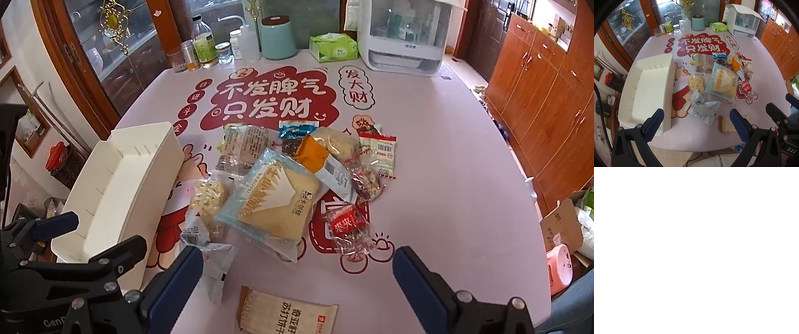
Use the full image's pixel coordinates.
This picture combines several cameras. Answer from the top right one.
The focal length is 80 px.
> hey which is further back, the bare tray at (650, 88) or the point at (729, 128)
The bare tray at (650, 88) is more distant.
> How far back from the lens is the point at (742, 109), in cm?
27.0 cm, roughly.
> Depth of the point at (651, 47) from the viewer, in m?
0.492 m, roughly.
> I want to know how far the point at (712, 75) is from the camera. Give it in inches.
It's roughly 11.8 in from the lens.
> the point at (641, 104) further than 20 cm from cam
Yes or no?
yes
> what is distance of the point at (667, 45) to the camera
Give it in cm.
It's 47.0 cm away.
